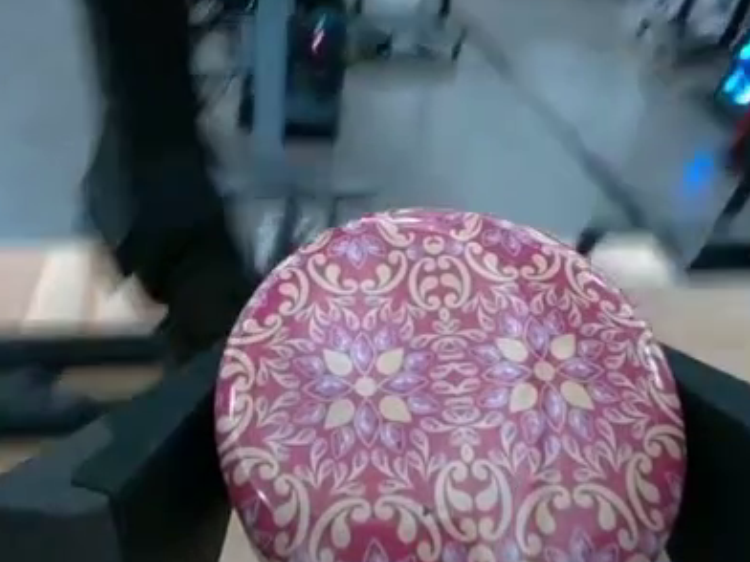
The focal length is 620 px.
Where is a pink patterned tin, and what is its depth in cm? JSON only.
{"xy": [452, 408], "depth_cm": 7.4}
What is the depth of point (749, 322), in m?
0.522
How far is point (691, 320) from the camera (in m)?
0.514
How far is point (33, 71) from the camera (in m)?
2.158
